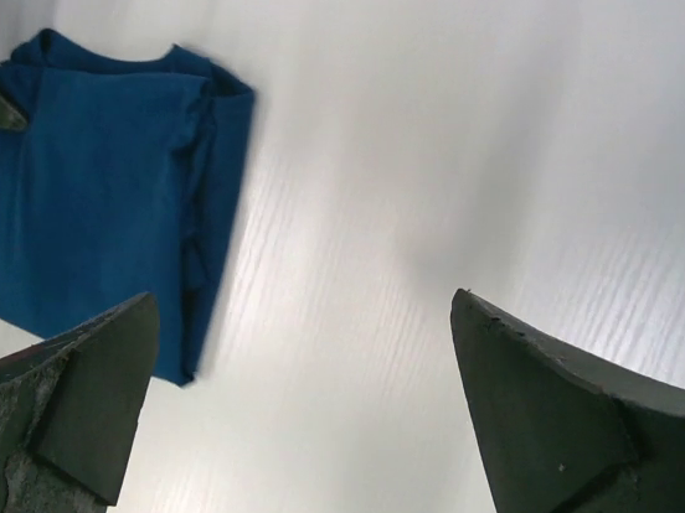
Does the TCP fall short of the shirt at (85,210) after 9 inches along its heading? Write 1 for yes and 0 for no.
0
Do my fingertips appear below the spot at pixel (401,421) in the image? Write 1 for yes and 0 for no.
0
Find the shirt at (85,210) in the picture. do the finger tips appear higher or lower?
lower
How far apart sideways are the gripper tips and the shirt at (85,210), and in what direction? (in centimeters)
left: 17.6
